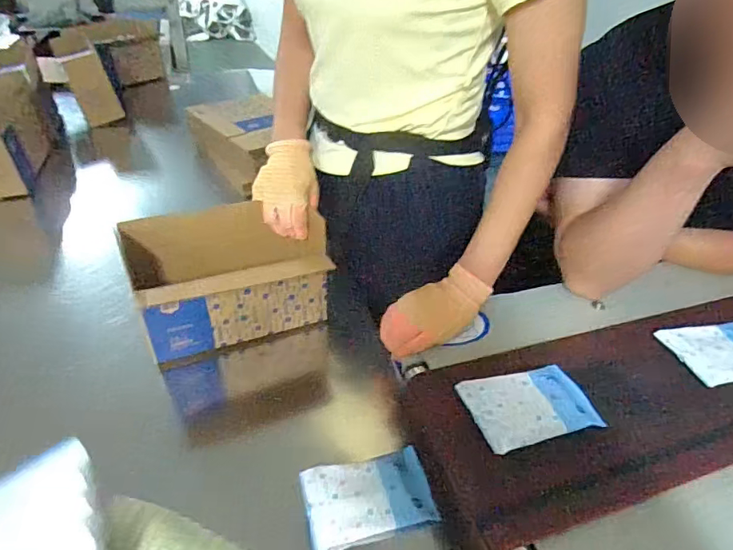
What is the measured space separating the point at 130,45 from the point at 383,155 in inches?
52.89

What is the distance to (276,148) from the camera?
27.60 inches

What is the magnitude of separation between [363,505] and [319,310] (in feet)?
0.946

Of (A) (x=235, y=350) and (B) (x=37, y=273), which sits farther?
(B) (x=37, y=273)

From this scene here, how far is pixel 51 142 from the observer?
112.3cm

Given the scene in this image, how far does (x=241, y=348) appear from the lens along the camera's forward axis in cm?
69.0

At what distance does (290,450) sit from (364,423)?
12.1cm

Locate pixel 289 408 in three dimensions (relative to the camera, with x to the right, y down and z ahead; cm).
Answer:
(-11.5, 20.0, 73.8)

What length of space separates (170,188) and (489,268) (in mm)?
803

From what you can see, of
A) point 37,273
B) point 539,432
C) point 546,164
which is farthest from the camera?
point 37,273

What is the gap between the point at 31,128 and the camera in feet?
3.553

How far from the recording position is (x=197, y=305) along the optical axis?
2.040ft

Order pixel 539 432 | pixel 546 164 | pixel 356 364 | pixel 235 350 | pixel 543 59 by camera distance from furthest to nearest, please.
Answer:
pixel 356 364
pixel 235 350
pixel 546 164
pixel 543 59
pixel 539 432

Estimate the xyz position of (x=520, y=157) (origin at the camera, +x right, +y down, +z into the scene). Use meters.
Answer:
(0.184, -0.140, 0.584)

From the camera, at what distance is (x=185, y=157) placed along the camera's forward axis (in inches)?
47.55

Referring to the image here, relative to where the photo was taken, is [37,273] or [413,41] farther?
[37,273]

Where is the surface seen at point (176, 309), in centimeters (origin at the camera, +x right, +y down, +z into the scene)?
(-23.6, 4.3, 60.9)

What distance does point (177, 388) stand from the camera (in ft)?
2.147

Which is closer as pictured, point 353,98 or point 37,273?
point 353,98

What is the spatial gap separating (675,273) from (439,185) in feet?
1.659

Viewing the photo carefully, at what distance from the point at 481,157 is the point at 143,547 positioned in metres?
0.610

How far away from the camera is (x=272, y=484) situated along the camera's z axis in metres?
0.724

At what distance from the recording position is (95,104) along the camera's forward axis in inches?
49.95
